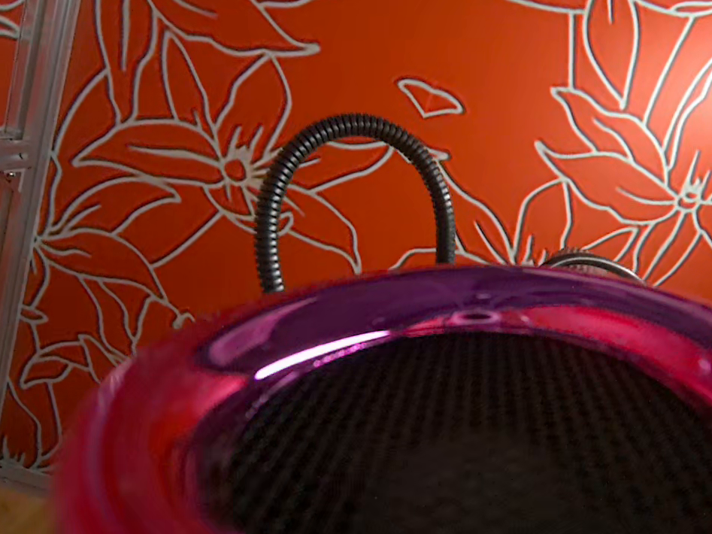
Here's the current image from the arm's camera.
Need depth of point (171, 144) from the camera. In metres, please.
~0.709m

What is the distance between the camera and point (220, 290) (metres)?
~0.748m

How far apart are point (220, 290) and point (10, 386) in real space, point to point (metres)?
~0.328m

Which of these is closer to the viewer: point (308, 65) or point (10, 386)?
point (308, 65)

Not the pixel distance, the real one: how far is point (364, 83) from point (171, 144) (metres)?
~0.256m

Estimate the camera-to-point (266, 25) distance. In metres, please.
~0.651m

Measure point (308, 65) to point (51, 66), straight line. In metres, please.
~0.298m

